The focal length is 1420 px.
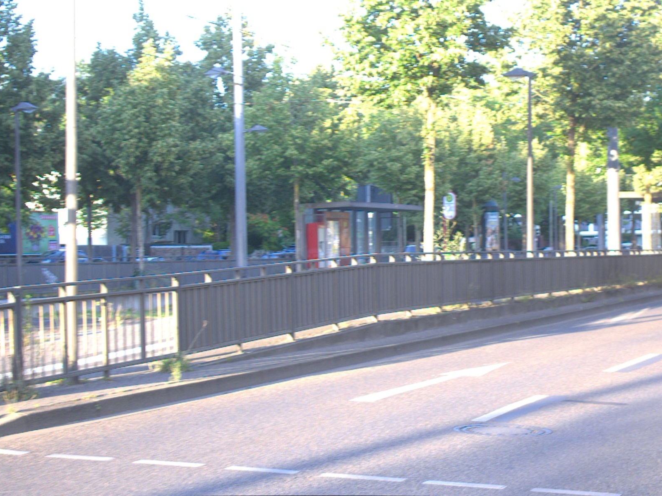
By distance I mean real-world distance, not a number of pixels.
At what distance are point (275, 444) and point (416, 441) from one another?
110 cm

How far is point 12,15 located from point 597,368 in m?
38.1

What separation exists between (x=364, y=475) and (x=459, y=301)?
45.6ft

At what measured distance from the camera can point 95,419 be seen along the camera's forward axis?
11.8 metres

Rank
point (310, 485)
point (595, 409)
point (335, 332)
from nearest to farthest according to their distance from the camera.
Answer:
point (310, 485)
point (595, 409)
point (335, 332)

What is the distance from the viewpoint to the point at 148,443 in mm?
10955

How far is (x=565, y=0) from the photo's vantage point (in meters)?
32.0

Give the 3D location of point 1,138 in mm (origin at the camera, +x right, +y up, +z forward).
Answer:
(-11979, 3975, 51360)

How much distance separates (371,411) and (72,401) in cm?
273

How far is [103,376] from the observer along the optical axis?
43.5ft

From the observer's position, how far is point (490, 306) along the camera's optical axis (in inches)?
1004

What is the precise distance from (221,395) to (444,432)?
3043mm

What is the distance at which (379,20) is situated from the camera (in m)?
23.7

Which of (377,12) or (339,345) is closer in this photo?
(339,345)

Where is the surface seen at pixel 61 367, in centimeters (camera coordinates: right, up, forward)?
(-291, -129, 1528)

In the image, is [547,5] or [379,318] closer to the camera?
[379,318]

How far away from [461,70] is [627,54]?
1016 centimetres

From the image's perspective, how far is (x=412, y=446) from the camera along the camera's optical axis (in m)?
10.7

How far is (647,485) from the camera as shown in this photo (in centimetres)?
915

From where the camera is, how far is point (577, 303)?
29647 millimetres

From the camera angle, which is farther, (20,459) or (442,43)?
(442,43)

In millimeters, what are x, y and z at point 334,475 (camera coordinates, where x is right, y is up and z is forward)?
(25, -1511, 9456)

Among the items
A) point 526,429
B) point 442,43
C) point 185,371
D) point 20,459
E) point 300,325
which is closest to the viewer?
point 20,459
